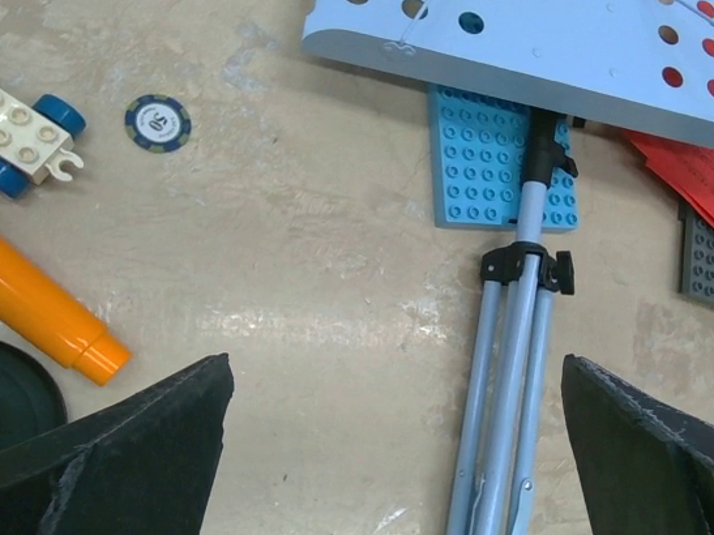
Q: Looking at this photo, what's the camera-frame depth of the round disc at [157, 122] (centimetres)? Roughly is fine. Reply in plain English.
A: Approximately 39 centimetres.
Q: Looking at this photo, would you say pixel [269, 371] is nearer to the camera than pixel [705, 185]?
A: yes
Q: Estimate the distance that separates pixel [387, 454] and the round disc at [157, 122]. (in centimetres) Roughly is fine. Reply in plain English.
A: I get 27 centimetres.
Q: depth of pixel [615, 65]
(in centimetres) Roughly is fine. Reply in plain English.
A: About 42 centimetres from the camera.
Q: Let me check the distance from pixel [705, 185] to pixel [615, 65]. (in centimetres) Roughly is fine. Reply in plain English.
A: My estimate is 17 centimetres.
